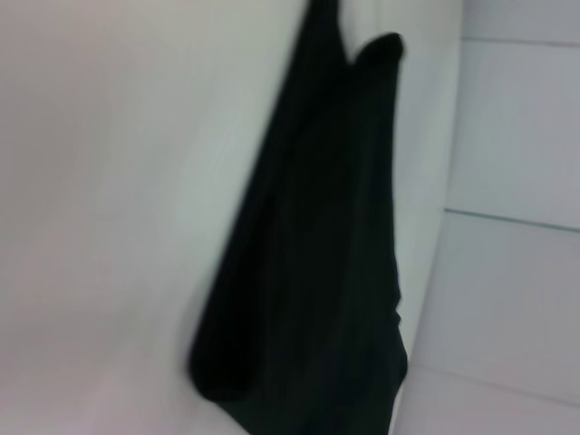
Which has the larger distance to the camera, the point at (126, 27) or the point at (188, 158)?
point at (188, 158)
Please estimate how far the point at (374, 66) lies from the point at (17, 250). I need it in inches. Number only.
9.5
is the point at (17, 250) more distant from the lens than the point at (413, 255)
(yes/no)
No.
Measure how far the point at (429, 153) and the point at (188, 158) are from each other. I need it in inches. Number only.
26.9
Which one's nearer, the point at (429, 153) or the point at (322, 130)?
point at (322, 130)
